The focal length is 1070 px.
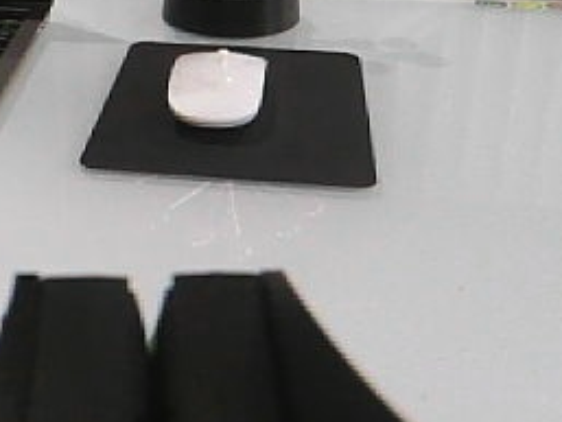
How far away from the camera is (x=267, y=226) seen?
55.1cm

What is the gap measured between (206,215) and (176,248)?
36mm

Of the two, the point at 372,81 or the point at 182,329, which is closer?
the point at 182,329

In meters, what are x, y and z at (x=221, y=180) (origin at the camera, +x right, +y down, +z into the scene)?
(-0.032, -0.016, 0.590)

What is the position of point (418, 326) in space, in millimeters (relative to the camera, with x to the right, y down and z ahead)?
(58, 48, 485)

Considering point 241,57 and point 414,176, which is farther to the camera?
point 241,57

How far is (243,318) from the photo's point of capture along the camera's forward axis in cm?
11.4

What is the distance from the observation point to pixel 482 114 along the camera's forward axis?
0.696 m

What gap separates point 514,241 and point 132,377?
471mm

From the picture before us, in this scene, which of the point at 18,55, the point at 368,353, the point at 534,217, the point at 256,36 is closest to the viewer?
the point at 368,353

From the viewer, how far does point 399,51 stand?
2.586 ft

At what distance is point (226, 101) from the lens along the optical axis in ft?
2.087

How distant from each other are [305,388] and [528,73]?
0.692 metres

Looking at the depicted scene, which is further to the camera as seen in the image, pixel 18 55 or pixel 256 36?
pixel 256 36

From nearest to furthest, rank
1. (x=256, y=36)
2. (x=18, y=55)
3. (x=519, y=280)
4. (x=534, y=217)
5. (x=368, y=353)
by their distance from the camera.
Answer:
(x=368, y=353)
(x=519, y=280)
(x=534, y=217)
(x=18, y=55)
(x=256, y=36)

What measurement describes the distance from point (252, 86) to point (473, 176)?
0.137 m

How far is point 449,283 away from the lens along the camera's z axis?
51.7cm

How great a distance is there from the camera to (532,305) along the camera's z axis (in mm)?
508

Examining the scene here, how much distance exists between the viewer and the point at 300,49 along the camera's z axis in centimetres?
78.5

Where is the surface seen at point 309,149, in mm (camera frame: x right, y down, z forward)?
(16, -35, 626)

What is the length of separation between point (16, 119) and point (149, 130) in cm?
8.5

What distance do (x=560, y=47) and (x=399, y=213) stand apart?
0.308 meters

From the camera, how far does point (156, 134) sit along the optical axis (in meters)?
0.633
